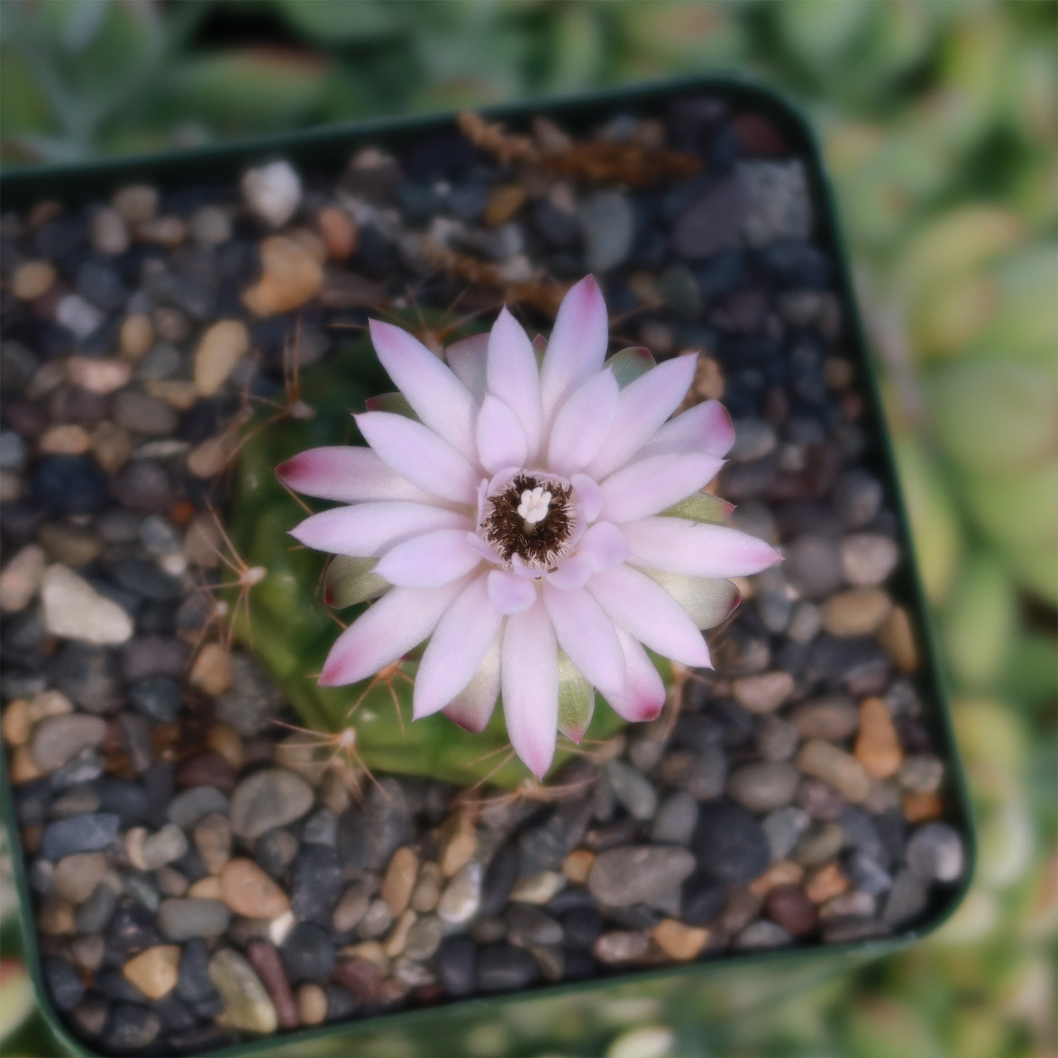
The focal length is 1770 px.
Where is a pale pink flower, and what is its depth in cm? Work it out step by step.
Location: (530, 526)
Endpoints: (301, 454), (733, 602)
Size in pixels = √((733 - 301)² + (602 - 454)²) = 457 px
Physical size ≈ 3.8 cm
Distance from the camera = focal length · physical size / size in pixels = 1770 · 3.8 / 457 = 14.7 cm
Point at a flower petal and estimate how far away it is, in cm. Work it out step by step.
Location: (530, 685)
Endpoints: (528, 609), (536, 776)
Size in pixels = √((536 - 528)² + (776 - 609)²) = 167 px
Physical size ≈ 1.4 cm
Distance from the camera = focal length · physical size / size in pixels = 1770 · 1.4 / 167 = 14.8 cm
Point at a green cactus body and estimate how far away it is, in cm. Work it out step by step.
Location: (314, 627)
Endpoints: (251, 427), (460, 783)
Size in pixels = √((460 - 251)² + (783 - 427)²) = 413 px
Physical size ≈ 3.9 cm
Distance from the camera = focal length · physical size / size in pixels = 1770 · 3.9 / 413 = 16.7 cm
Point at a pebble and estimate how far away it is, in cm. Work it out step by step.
Location: (638, 873)
Endpoints: (588, 884), (694, 860)
Size in pixels = √((694 - 588)² + (884 - 860)²) = 109 px
Physical size ≈ 1.1 cm
Distance from the camera = focal length · physical size / size in pixels = 1770 · 1.1 / 109 = 17.9 cm
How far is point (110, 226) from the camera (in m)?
0.20
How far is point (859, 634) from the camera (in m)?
0.20
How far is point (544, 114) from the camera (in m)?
0.20
